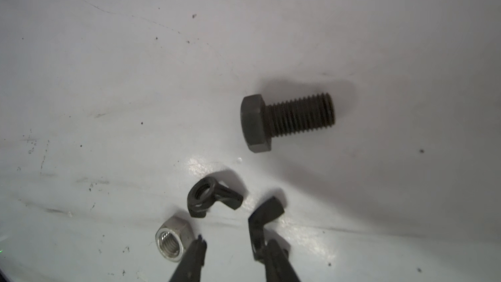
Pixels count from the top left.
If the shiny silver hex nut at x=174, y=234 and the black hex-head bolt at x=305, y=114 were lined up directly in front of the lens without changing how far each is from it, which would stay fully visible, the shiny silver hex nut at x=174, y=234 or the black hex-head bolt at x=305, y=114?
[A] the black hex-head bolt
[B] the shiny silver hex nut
[A]
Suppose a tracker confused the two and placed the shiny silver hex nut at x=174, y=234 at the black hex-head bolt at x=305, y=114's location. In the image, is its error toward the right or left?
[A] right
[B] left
[A]
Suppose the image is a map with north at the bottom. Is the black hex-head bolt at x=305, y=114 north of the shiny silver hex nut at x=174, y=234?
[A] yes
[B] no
[B]
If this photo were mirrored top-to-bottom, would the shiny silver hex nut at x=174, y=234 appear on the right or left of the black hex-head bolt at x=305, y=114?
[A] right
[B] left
[B]
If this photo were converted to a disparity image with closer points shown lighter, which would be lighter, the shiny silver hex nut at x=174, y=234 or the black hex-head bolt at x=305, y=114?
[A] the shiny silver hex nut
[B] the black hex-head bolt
[B]
